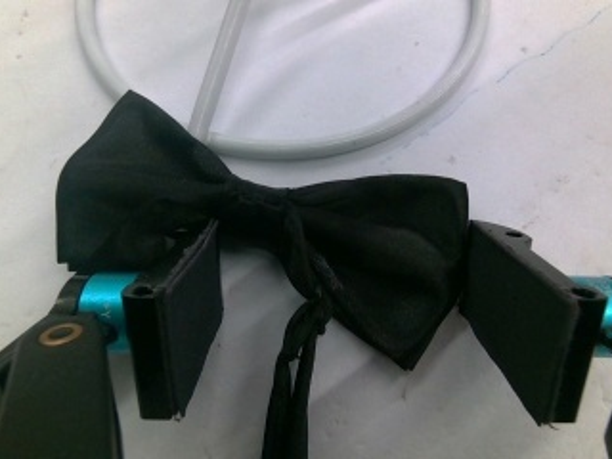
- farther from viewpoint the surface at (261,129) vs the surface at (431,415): the surface at (261,129)
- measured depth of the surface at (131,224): 3.8 in
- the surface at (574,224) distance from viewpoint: 4.5 in
